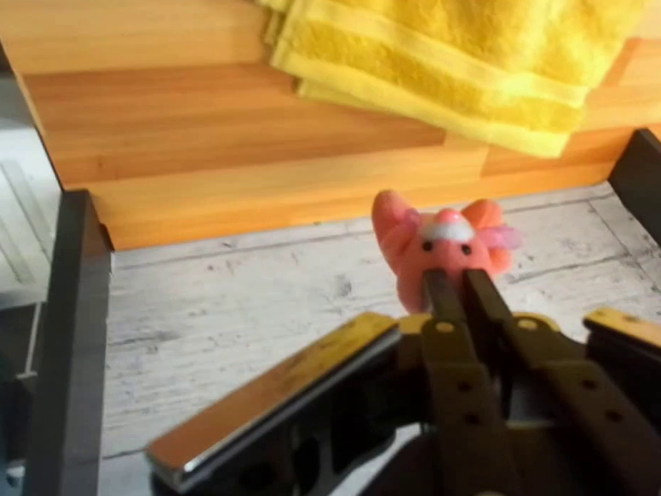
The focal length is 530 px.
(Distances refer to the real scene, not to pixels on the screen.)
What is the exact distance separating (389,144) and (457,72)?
0.07 m

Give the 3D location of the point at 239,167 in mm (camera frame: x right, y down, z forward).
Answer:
(-47, -42, 279)

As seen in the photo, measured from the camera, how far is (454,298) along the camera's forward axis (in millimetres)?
140

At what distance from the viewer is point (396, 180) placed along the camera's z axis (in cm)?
30.9

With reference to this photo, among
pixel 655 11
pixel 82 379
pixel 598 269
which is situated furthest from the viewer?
pixel 598 269

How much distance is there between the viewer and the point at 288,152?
0.28 meters

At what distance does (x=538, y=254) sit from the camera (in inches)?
12.20

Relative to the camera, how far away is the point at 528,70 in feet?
0.77

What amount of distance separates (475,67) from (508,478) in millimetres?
197

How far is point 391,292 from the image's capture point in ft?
0.96

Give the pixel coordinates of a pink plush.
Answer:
(443, 239)

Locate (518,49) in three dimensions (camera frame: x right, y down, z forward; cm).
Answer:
(8.2, -8.7, 22.4)

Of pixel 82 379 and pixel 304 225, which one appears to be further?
pixel 304 225

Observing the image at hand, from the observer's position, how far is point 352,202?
1.033ft

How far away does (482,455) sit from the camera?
0.244 feet

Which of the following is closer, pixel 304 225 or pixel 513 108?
pixel 513 108

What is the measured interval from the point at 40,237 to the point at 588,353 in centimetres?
27.1

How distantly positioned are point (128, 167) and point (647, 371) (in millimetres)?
238
